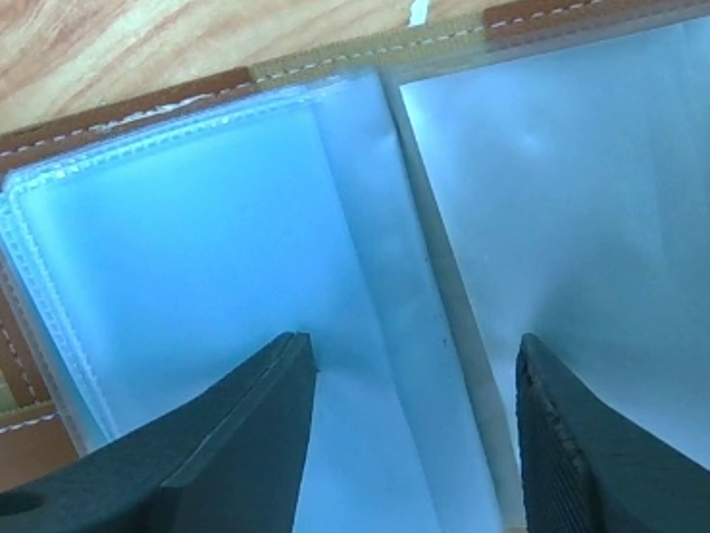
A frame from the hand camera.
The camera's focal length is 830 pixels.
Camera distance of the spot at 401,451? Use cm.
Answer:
14.8
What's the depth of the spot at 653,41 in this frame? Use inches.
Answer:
4.6
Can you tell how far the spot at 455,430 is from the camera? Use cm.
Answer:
14.5
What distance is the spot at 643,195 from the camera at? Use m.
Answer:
0.124
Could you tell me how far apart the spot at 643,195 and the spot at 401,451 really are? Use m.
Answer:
0.061
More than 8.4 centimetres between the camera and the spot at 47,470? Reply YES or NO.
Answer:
YES
